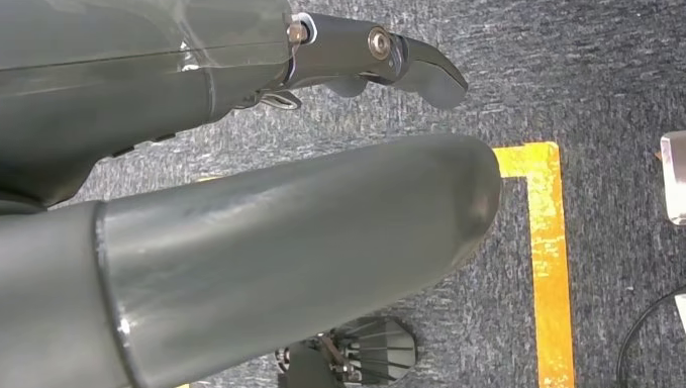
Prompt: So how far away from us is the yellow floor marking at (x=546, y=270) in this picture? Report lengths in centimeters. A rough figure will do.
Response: 61 centimeters

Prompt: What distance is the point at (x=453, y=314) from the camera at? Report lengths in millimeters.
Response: 639 millimeters

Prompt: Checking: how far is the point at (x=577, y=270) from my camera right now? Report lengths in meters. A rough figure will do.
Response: 0.59 meters

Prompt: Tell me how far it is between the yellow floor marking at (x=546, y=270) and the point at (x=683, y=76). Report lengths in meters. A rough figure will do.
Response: 0.32 meters

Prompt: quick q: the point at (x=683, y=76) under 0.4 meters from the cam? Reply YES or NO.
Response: NO

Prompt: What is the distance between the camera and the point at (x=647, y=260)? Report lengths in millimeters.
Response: 565 millimeters

